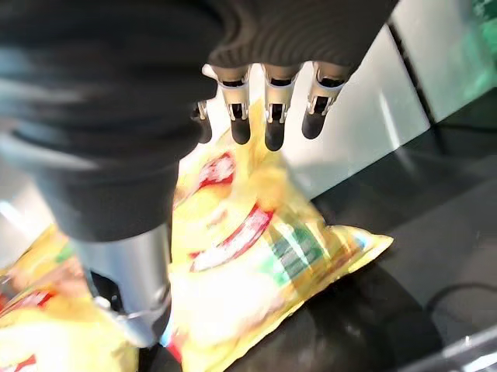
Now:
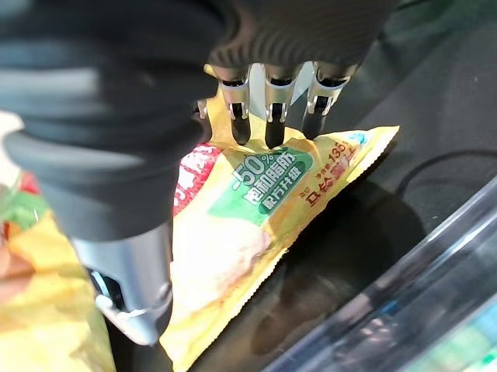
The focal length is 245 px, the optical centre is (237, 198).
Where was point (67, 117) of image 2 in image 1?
on the gripper
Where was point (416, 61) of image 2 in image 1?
[448, 186]
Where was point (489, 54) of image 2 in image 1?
out of view
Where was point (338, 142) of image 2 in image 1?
[341, 246]
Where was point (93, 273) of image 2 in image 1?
on the gripper
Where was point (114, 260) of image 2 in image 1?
on the gripper
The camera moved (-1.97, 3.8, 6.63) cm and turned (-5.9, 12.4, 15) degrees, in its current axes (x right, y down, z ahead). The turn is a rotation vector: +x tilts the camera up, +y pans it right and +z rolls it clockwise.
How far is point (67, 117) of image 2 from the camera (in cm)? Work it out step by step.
Match in image 1: it moves with the camera, so can't triangulate
Depth ≈ 4.5 cm
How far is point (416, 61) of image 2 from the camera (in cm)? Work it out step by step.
Match in image 1: (448, 186)
Lens distortion: small
With the camera's turn undone = (448, 186) rotated by (5.9, -12.4, -15) degrees = (361, 123)
Parallax in y = 123 − 61 = 62 px
Pixels from centre = 123 − 198 = -75 px
Depth = (focal length × move down − pixels from centre × move ahead) / parallax = (245 × 3.8 − (-75) × 6.63) / 62 = (931 − (-497.25)) / 62 = 1428.25 / 62 = 23.0 cm
